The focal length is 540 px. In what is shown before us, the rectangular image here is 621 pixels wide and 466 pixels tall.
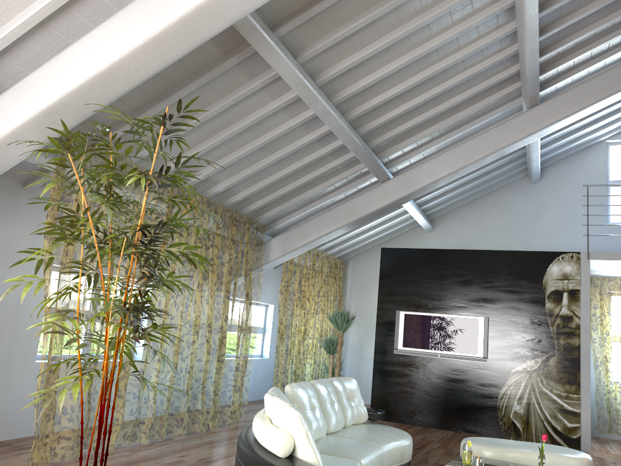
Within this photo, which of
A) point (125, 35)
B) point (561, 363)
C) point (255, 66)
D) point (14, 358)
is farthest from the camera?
point (561, 363)

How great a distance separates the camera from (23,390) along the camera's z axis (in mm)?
4934

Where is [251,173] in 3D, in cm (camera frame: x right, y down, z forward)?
(-66, -67, 607)

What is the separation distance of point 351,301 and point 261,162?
4.96 m

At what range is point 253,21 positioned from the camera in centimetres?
372

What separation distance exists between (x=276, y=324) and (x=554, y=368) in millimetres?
4570

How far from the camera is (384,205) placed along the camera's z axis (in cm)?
697

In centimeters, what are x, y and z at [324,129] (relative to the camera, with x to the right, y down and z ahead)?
(15, -111, 578)

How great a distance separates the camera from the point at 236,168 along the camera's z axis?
598cm

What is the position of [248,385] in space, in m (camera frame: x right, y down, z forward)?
(-1.34, 3.28, 11.56)

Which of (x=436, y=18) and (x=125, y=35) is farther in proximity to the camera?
(x=436, y=18)

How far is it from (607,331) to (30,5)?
1368cm

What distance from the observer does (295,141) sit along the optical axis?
588 cm

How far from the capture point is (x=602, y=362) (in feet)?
41.7

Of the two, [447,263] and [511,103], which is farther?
[447,263]

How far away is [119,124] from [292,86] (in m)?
1.51

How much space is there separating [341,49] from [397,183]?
8.44ft

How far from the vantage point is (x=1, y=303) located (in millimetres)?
4725

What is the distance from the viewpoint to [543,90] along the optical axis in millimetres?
6653

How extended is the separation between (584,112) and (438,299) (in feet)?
10.6

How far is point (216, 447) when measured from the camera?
17.2 feet

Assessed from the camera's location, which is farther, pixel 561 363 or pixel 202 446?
pixel 561 363

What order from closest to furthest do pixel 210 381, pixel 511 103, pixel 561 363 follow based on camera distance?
pixel 511 103, pixel 561 363, pixel 210 381
